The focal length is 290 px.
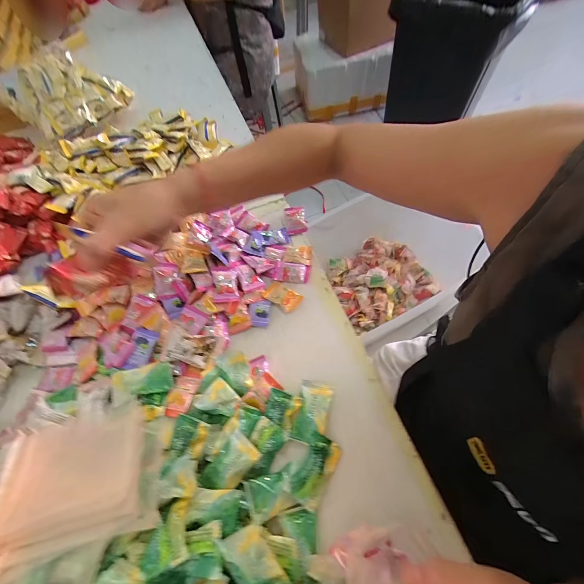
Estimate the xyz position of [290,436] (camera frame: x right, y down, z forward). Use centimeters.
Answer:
(-0.2, 17.0, 33.5)

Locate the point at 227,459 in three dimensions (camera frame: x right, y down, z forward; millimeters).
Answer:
(-71, 184, 313)

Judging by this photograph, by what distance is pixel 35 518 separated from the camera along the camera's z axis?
0.856ft

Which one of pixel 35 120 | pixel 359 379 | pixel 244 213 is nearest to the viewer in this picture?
pixel 359 379

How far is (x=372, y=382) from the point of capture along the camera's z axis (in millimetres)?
364

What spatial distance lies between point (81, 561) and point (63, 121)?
78.1 cm

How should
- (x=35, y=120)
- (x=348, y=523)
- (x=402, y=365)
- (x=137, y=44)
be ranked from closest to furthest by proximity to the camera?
(x=348, y=523) < (x=402, y=365) < (x=35, y=120) < (x=137, y=44)

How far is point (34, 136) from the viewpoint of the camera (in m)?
0.707

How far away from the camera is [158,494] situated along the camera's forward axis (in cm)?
28.3

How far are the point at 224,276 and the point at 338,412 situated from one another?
241 millimetres

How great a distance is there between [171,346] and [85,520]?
0.175m

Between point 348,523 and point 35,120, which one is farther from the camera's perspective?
point 35,120

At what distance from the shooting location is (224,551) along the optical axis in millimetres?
265

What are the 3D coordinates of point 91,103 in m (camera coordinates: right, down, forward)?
(-0.460, -0.432, 0.654)

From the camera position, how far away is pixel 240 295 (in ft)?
1.362

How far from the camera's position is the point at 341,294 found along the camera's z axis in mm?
1089

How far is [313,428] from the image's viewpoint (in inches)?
13.04

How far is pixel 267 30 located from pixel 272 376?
1.526 meters

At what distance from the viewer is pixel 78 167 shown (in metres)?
0.552

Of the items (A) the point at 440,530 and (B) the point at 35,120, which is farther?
(B) the point at 35,120

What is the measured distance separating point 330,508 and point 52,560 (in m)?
0.256

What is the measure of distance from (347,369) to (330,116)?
1.984 m

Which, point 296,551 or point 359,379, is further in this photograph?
point 359,379
